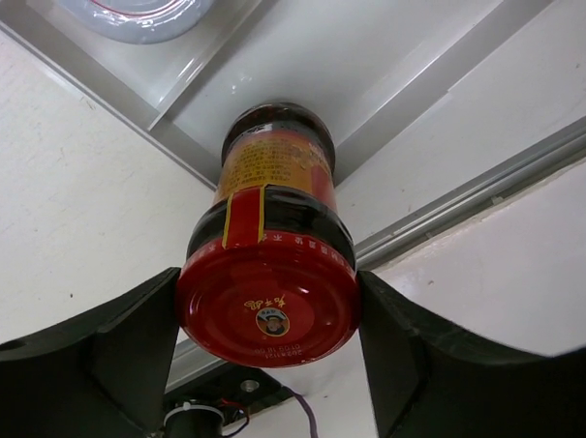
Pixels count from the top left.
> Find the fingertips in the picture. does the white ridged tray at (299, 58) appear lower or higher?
The white ridged tray at (299, 58) is higher in the picture.
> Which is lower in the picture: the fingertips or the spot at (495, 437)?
The spot at (495, 437) is lower in the picture.
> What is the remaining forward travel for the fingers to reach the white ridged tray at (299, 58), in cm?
I'd say 14.0 cm.
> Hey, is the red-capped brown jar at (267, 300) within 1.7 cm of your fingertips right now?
No
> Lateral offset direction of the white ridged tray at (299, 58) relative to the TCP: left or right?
Right, judging by the image.
